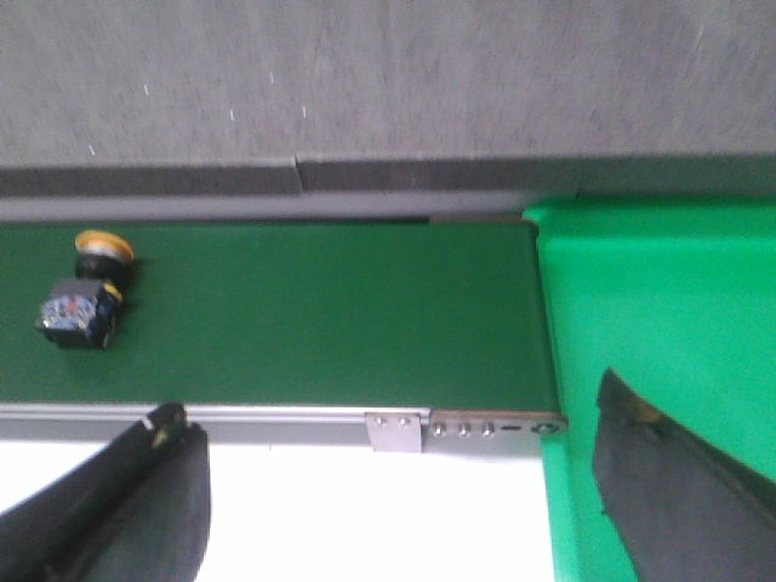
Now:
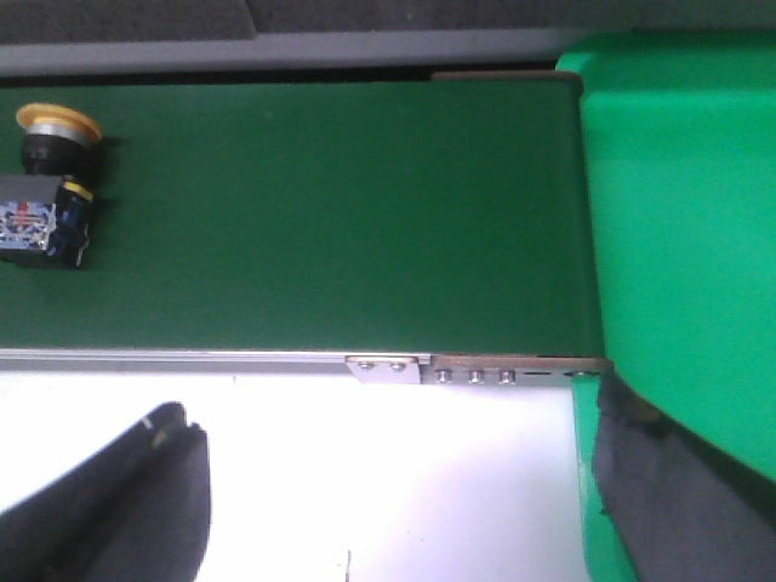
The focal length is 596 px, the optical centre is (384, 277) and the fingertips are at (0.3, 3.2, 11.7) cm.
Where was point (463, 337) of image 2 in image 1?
[453, 397]
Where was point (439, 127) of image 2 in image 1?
[433, 253]
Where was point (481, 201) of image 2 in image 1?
[464, 302]
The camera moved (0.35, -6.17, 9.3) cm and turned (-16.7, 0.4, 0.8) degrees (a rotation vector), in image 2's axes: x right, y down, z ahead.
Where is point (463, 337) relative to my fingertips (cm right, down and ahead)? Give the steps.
Same point in image 1: (453, 397)
Lens distortion: small
With the camera's turn undone = (453, 397) rotated by (16.7, -0.4, -0.8) degrees = (448, 221)
Disparity in y = 221 - 337 = -116 px
Pixels from centre = 221 - 277 = -56 px
Depth = (focal length * move down - pixels from centre * move ahead) / disparity = (596 * (-6.17) - (-56) * 9.3) / (-116) = (-3677.32 - (-520.8)) / (-116) = -3156.52 / (-116) = 27.2 cm
Right of the camera = (x - centre x) * depth / focal length = (463 - 384) * 27.2 / 596 = 3.6 cm
Down from the camera = (y - centre y) * depth / focal length = (337 - 277) * 27.2 / 596 = 2.7 cm
Offset = (right, down, depth) - fingertips = (3.6, 2.7, 27.2) - (0.3, 3.2, 11.7) = (3.3, -0.5, 15.5) cm
Between the fingers? no
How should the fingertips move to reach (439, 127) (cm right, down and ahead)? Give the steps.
Same point in image 1: (433, 253)
Lens distortion: small
With the camera's turn undone = (433, 253) rotated by (16.7, -0.4, -0.8) degrees = (430, 71)
Disparity in y = 71 - 127 = -56 px
Pixels from centre = 71 - 277 = -206 px
Depth = (focal length * move down - pixels from centre * move ahead) / disparity = (596 * (-6.17) - (-206) * 9.3) / (-56) = (-3677.32 - (-1915.8)) / (-56) = -1761.52 / (-56) = 31.5 cm
Right of the camera = (x - centre x) * depth / focal length = (439 - 384) * 31.5 / 596 = 2.9 cm
Down from the camera = (y - centre y) * depth / focal length = (127 - 277) * 31.5 / 596 = -7.9 cm
Offset = (right, down, depth) - fingertips = (2.9, -7.9, 31.5) - (0.3, 3.2, 11.7) = (2.6, -11.1, 19.8) cm
Between the fingers? no
